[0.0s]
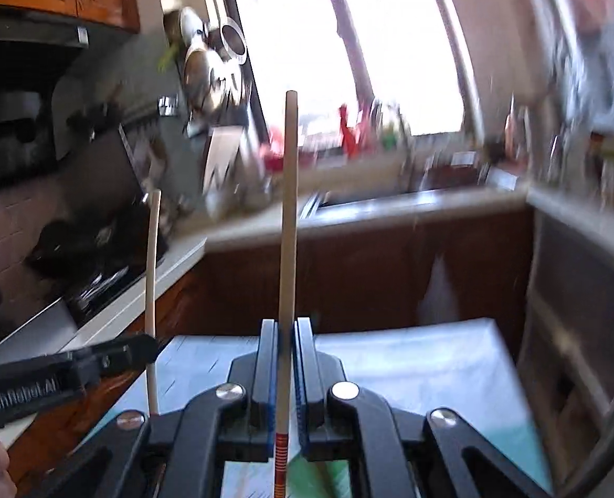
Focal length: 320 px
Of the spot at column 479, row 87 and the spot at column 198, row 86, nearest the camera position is the spot at column 198, row 86.
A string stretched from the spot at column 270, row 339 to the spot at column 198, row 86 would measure 117.0 cm.
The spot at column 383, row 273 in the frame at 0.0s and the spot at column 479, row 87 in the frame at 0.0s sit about 102.1 cm from each other.
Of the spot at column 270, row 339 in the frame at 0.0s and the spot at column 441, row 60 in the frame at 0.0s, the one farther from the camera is the spot at column 441, row 60 in the frame at 0.0s.
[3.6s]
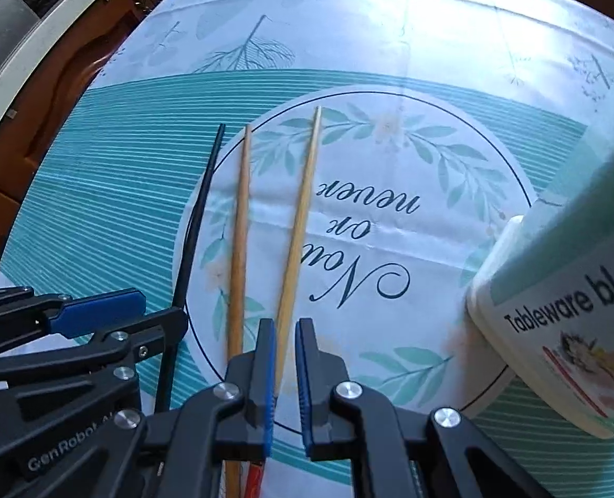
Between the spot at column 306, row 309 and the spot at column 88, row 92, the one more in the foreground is the spot at column 306, row 309.
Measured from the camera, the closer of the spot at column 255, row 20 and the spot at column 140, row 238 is the spot at column 140, row 238.
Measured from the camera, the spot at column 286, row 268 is 15.6 cm away.
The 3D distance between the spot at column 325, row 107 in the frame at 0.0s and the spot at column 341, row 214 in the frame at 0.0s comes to 75.3 cm.
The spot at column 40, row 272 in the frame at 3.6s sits 20.4 cm from the camera.
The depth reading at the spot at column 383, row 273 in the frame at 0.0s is 97.3 cm.
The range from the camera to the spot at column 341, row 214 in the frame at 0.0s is 100.9 cm.
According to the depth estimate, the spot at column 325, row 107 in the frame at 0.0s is 148.0 cm from the camera.
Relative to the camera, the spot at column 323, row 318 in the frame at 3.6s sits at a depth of 14.6 cm.
